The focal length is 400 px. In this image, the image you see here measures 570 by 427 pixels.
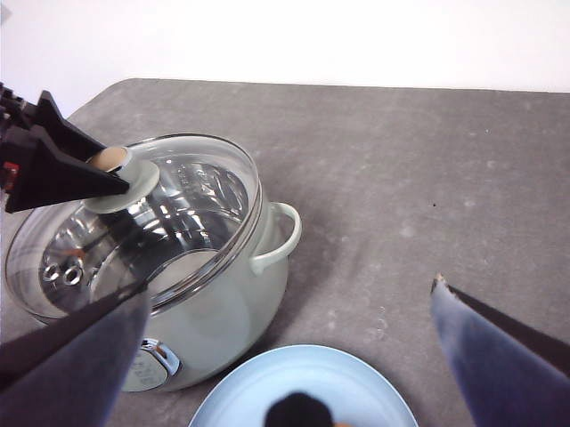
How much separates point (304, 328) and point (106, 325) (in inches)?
13.75

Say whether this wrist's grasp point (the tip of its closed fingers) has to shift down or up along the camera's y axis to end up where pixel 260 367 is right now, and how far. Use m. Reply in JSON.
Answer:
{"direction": "down", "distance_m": 0.119}

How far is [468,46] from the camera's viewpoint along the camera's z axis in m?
0.625

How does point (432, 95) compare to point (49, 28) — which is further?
point (49, 28)

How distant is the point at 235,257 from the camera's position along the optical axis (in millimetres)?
326

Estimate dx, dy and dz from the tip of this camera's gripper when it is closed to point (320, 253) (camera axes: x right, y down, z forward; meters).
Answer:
(0.034, 0.024, 0.349)

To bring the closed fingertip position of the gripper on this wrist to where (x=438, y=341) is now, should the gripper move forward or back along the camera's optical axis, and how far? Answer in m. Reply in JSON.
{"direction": "back", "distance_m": 0.043}

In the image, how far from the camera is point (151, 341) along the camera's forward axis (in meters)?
0.089

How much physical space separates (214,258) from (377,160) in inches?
13.52

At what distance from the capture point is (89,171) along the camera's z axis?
0.314 m

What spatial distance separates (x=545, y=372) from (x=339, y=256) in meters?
0.415

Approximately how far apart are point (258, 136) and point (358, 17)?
0.826 feet

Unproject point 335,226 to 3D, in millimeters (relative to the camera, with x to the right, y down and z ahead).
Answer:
(55, 18, 511)

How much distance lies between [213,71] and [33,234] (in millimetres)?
571

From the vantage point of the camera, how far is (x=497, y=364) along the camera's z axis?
80mm

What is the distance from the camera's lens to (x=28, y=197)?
300 millimetres

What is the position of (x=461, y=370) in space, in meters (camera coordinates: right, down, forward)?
(0.034, 0.032, 0.081)

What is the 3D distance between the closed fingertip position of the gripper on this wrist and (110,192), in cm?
25.8

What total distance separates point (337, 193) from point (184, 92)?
486 millimetres

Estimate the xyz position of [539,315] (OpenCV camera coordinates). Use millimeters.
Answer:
(233, 98, 381)

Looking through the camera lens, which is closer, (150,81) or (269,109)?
(269,109)

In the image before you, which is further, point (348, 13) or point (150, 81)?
point (150, 81)

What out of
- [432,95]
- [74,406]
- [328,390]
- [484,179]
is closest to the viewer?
[74,406]

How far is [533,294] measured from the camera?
397 millimetres

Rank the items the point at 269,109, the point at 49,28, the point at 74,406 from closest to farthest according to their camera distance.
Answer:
the point at 74,406 < the point at 269,109 < the point at 49,28

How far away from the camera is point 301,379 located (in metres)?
0.373

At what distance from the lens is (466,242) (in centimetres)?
45.6
